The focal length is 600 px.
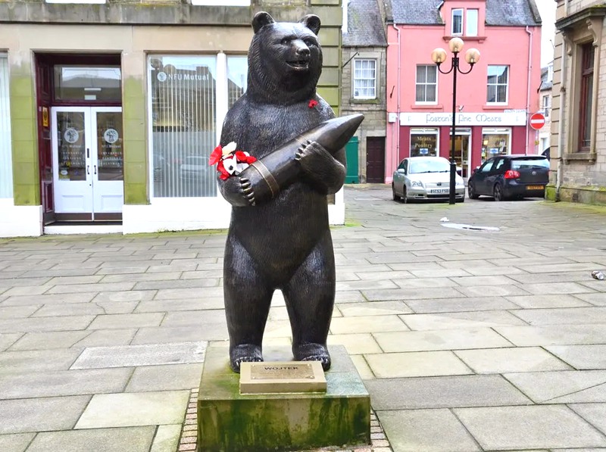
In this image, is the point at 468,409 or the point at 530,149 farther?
the point at 530,149

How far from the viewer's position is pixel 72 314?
5484mm

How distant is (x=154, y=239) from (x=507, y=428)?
8.12 meters

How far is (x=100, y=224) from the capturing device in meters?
11.5

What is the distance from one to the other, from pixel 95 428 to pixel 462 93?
2777cm

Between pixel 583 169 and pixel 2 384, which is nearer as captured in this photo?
pixel 2 384

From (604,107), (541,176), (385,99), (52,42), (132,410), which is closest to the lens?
(132,410)

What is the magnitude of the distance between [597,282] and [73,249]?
739 cm

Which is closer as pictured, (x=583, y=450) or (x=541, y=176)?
(x=583, y=450)

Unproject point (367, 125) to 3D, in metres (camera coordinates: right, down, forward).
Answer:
(3.08, -4.85, 29.03)

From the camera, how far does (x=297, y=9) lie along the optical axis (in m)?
10.7

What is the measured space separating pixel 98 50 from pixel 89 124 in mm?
1629

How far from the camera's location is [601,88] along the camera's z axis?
13773mm

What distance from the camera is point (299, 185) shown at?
3066 millimetres

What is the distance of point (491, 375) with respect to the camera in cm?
379

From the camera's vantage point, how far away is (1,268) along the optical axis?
7.92 m

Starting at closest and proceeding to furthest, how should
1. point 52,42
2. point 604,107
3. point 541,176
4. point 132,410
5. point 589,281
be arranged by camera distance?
1. point 132,410
2. point 589,281
3. point 52,42
4. point 604,107
5. point 541,176

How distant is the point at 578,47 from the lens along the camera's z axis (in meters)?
14.9

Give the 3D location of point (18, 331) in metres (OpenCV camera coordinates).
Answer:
(-2.35, 0.87, 4.99)

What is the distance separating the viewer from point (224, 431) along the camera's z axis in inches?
110

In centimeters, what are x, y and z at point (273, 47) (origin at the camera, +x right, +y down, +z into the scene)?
(-15, -92, 309)

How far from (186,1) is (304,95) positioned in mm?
8436

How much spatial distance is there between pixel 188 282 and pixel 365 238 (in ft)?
12.8
